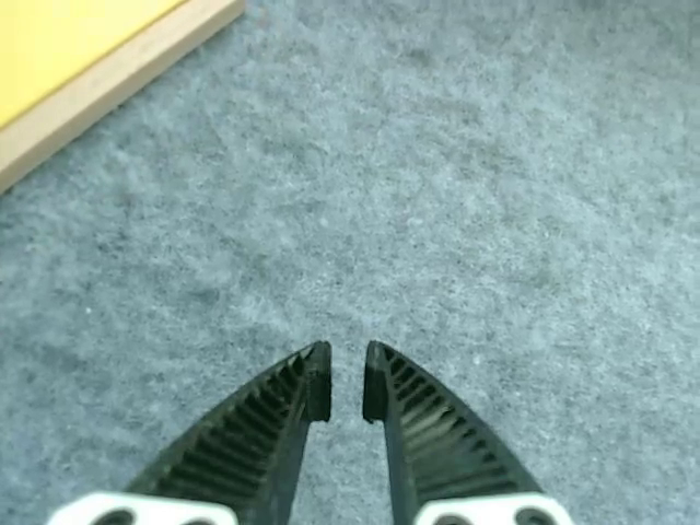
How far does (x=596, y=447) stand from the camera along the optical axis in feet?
0.54

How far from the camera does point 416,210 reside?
172 millimetres

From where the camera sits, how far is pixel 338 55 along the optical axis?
0.595ft

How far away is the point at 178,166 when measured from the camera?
0.15m

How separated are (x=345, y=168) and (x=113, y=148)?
0.07 meters

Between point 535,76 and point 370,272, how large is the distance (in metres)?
0.11

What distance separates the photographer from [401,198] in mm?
172

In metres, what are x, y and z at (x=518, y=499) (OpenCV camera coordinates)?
(0.023, 0.034, 0.072)

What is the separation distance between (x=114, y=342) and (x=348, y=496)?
0.08m

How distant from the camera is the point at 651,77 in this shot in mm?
221

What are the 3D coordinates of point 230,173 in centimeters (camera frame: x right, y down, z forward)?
(-4.2, -2.9, 15.8)

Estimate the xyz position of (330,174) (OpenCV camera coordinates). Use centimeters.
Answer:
(-1.1, -3.0, 16.7)

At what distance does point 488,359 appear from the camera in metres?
0.16

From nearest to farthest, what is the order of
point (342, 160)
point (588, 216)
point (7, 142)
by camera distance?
point (7, 142) < point (342, 160) < point (588, 216)

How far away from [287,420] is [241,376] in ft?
0.16

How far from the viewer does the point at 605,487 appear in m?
0.16

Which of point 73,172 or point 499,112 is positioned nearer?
point 73,172

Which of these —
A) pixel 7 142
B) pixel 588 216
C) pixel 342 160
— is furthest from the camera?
pixel 588 216

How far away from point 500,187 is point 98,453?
0.15 metres

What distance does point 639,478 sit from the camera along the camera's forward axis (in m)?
0.16

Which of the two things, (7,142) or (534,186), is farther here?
(534,186)

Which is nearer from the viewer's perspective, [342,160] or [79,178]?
[79,178]

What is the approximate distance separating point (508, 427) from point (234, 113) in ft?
0.45
